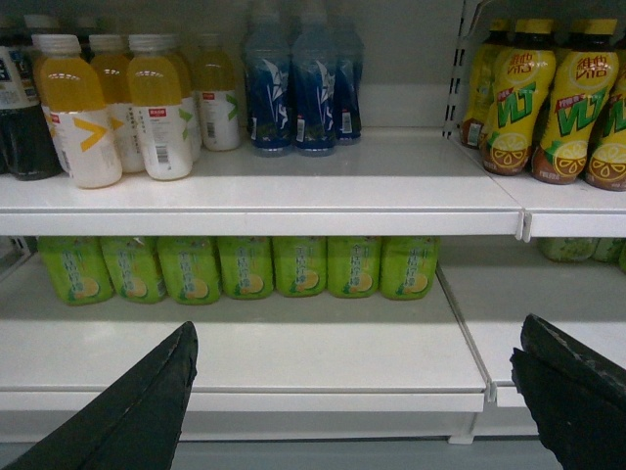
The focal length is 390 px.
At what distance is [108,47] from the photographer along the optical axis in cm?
51.0

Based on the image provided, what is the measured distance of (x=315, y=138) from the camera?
0.650 m

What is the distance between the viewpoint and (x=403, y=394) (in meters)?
0.581

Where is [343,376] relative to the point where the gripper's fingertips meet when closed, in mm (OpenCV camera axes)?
(27, 183, 494)

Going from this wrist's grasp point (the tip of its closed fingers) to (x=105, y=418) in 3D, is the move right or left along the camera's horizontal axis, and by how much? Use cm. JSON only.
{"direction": "left", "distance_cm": 4.6}

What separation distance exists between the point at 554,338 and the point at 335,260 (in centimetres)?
61.4

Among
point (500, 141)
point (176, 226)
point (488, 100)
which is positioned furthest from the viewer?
point (488, 100)

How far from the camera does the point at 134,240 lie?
65.7 centimetres

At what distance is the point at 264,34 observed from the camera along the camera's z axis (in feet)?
1.936

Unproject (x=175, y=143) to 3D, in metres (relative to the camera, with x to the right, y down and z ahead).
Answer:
(-0.199, -0.136, 0.535)

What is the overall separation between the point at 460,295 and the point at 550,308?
16.2 cm

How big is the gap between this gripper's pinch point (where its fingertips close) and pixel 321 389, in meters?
0.516

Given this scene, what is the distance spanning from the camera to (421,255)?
2.249 ft

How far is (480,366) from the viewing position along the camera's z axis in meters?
0.608

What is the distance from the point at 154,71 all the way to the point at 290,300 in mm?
436

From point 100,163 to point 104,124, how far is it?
0.050 m

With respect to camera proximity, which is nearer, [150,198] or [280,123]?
[150,198]

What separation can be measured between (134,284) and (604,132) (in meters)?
0.772

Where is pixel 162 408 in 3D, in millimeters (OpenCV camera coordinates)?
(-32, 34, 80)

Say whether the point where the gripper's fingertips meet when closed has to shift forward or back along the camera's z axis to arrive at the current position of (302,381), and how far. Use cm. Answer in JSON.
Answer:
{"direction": "forward", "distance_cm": 48.5}

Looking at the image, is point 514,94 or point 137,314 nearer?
point 514,94

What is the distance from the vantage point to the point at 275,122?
2.087ft

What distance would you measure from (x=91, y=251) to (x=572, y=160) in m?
0.771

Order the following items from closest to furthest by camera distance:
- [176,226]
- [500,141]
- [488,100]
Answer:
[176,226] → [500,141] → [488,100]

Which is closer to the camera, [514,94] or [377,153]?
[514,94]

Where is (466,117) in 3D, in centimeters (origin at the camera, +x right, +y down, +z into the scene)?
(26.4, -22.5, 70.5)

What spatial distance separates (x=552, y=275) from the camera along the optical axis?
2.650 ft
